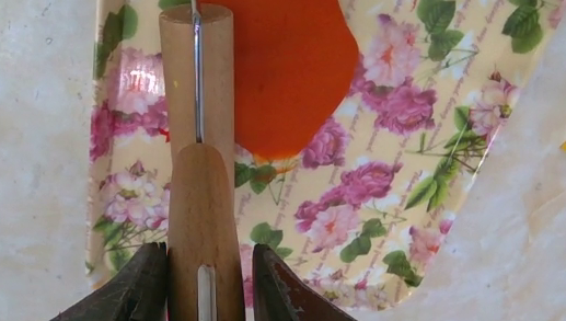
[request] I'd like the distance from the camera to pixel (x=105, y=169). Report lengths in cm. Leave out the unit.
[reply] 23.7
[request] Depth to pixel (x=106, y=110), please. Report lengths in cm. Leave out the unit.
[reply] 21.7
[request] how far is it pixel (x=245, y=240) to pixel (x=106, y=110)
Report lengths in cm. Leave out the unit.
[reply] 11.5
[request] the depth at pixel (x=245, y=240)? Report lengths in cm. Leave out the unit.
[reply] 28.3
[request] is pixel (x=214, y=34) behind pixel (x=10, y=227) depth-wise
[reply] No.
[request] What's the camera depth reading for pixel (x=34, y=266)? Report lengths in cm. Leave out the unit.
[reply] 26.1
